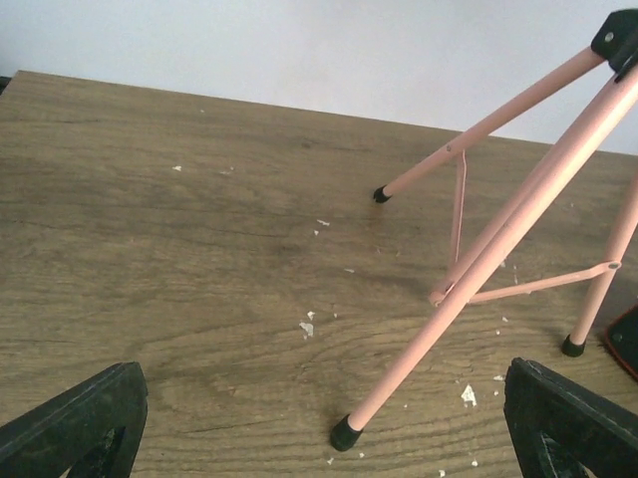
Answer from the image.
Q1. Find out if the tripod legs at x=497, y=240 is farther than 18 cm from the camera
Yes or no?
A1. Yes

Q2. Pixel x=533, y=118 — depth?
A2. Around 68.8 cm

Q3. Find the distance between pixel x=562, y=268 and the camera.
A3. Around 51.3 cm

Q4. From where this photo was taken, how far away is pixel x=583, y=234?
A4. Around 57.3 cm

